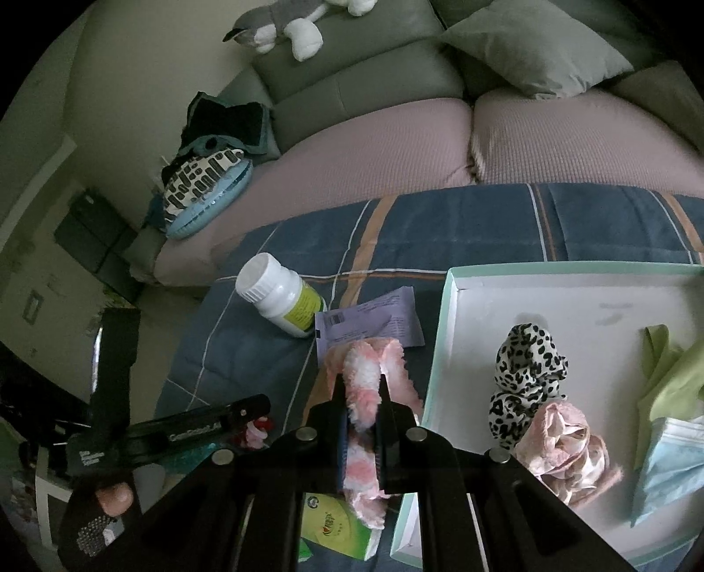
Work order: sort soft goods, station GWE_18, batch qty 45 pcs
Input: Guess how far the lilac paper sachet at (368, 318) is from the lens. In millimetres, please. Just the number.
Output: 249
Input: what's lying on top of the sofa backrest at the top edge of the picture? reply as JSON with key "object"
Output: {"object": "plush toy"}
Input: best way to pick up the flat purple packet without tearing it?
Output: Pinch an edge gently
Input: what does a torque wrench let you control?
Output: How tightly a fastener is turned
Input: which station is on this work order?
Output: GWE_18
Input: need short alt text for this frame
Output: A gripper holds a fluffy pink-and-white item beside a shallow tray, with a sofa in the background.
